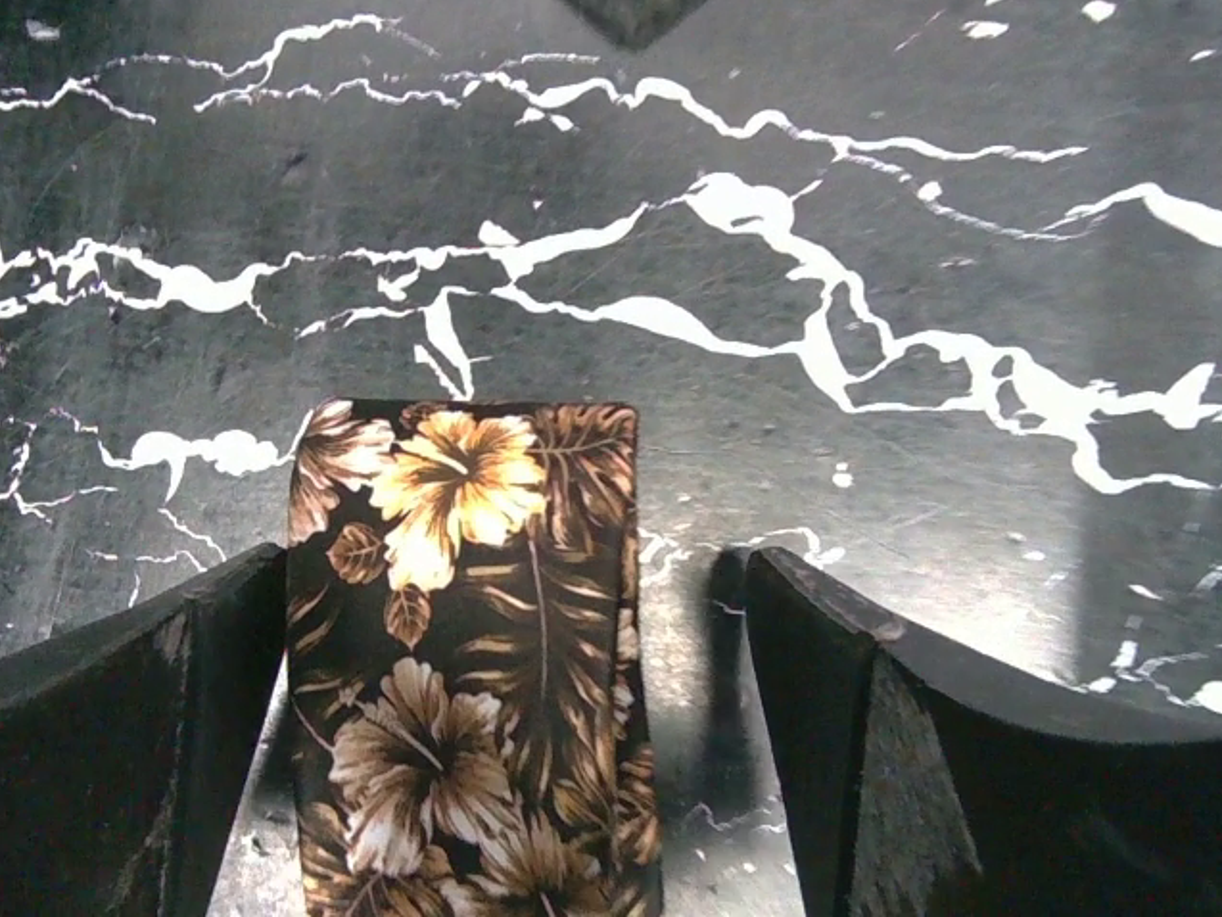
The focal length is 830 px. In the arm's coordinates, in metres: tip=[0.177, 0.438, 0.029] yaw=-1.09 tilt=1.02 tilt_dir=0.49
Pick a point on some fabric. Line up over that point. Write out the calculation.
Fabric: at (463, 657)
Spot straight below the gripper: (514, 563)
Error right in the image: about -0.005 m
Error up in the image: about -0.014 m
Image right, in the arm's axes = (cos(yaw), sin(yaw)) = (cos(-1.09), sin(-1.09)) = (0.462, -0.887)
Image up, in the arm's axes = (-sin(yaw), cos(yaw)) = (0.887, 0.462)
Move = error right * image right + error up * image up = -0.005 * (0.462, -0.887) + (-0.014) * (0.887, 0.462) = (-0.015, -0.002) m
New position = tip + move = (0.177, 0.438) + (-0.015, -0.002) = (0.162, 0.436) m
Length of the move = sqrt((-0.015)^2 + (-0.002)^2) = 0.015 m
Lined up before the move (within 0.02 m)? 0.015 < 0.02, so yes
